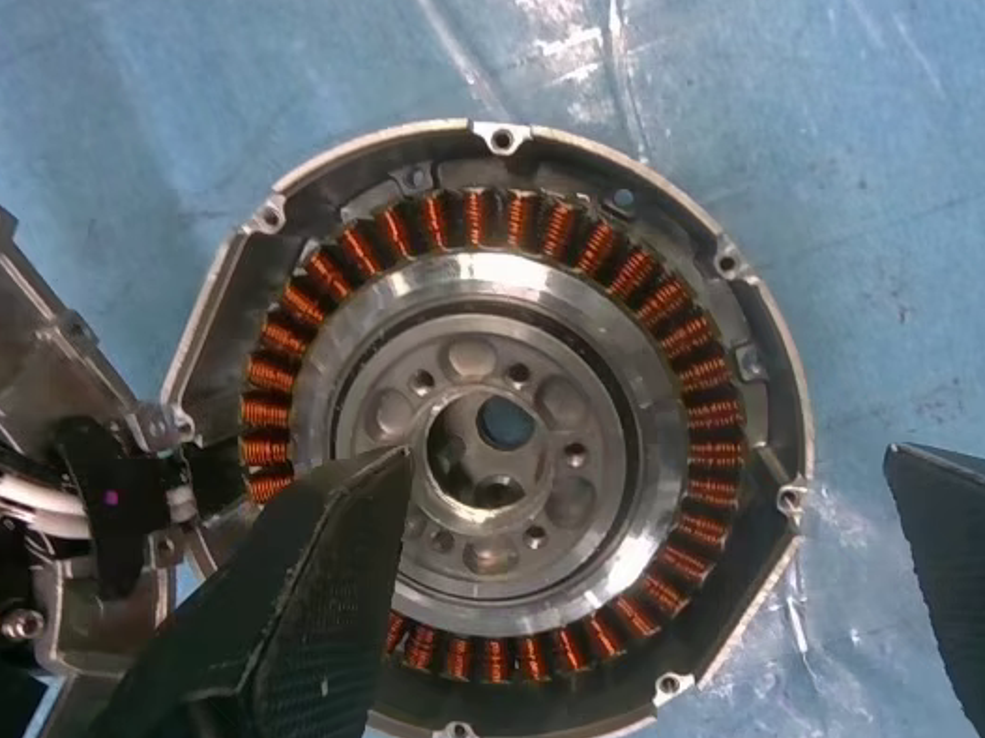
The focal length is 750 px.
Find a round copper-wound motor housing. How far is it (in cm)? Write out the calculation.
Pixel: (499, 300)
Edges: (253, 217), (731, 637)
Size in pixels = √((731 − 253)² + (637 − 217)²) = 636 px
True size ≈ 9.5 cm
Depth = focal length × true size ÷ size in pixels = 750 × 9.5 ÷ 636 = 11.2 cm
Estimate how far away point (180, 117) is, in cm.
13.2
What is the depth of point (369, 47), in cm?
12.7
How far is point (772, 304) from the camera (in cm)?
10.8
